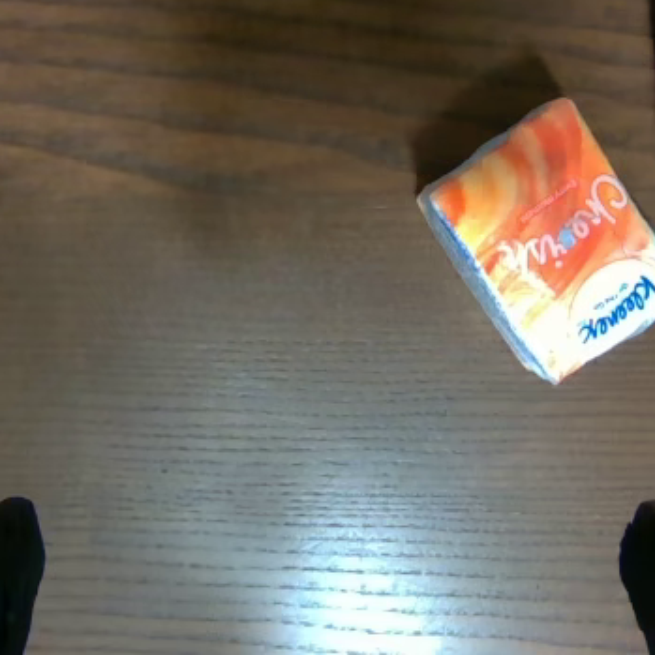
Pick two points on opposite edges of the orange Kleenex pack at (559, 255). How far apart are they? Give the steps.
Real span ≈ 7.2 cm
Edge pixels: (488, 144), (616, 343)
Span in pixels = √((616 − 488)² + (343 − 144)²) = 237 px
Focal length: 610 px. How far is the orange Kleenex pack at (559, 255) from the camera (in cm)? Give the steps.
Distance from the camera = focal length × real span ÷ span in pixels = 610 × 7.2 ÷ 237 = 18.5 cm
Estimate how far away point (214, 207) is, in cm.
20.7
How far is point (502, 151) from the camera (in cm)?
17.9
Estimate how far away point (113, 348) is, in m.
0.213
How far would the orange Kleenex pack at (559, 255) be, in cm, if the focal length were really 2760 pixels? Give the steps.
Distance from the camera = focal length × real span ÷ span in pixels = 2760 × 7.2 ÷ 237 = 83.8 cm
